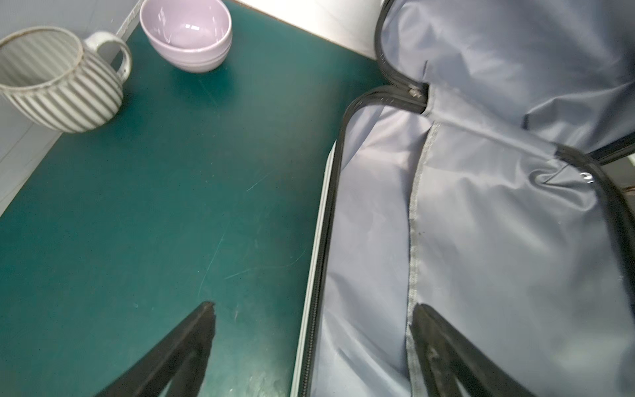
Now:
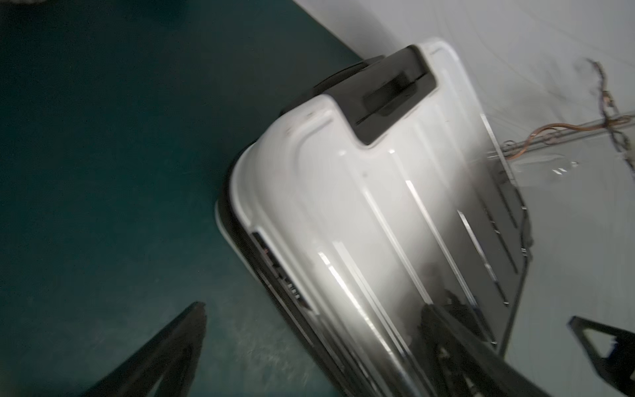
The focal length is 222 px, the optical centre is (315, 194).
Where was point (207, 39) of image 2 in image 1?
[253, 109]
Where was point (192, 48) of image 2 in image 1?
[239, 123]
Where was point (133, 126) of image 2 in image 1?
[178, 224]
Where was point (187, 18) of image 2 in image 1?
[233, 93]
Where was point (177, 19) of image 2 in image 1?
[223, 98]
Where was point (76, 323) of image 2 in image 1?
out of view
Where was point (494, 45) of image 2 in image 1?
out of view
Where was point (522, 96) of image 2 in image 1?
out of view
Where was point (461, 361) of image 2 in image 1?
on the gripper
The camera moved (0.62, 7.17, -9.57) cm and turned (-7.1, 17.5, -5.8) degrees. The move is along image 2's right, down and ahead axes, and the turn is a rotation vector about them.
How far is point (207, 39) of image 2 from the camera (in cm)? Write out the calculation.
In image 1: (253, 109)
Lens distortion: small, but non-square pixels can throw off triangulation
Depth ≈ 39.0 cm
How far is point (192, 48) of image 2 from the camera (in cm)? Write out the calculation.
In image 1: (239, 123)
Lens distortion: small, but non-square pixels can throw off triangulation
Depth ≈ 37.4 cm
